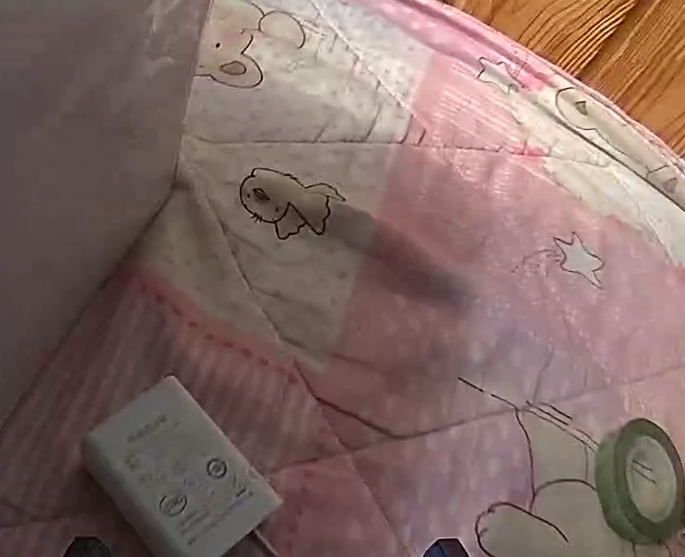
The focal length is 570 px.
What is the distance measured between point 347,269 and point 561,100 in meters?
0.20

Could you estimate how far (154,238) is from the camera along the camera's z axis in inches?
6.69

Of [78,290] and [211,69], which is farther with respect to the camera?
[211,69]

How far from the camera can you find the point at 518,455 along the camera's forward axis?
176 mm

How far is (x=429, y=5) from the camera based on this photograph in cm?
29.4

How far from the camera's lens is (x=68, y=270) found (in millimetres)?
125

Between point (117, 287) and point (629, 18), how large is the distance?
30.5 centimetres

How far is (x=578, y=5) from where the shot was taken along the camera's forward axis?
28.1 cm

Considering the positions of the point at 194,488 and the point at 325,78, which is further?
the point at 325,78

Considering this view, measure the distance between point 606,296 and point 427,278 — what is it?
9.8 centimetres

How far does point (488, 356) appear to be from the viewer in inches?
7.63

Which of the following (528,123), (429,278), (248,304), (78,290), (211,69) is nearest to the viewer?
(78,290)

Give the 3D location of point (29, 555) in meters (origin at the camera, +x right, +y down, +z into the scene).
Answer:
(-0.076, 0.065, 0.110)

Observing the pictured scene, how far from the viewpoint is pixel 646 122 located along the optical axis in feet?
1.05

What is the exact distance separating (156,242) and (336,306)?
60 mm

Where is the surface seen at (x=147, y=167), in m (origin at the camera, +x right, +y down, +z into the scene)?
(-0.050, -0.031, 0.142)

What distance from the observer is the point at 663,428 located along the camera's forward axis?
0.700ft

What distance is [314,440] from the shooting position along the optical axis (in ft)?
0.51

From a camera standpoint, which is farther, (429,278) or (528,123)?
(528,123)

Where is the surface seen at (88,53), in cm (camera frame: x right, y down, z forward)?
(-4.1, -4.1, 8.5)

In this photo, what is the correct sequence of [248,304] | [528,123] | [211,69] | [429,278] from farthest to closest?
[528,123] > [211,69] > [429,278] > [248,304]

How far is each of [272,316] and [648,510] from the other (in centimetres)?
15.7

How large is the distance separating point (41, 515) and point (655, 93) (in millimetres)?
373
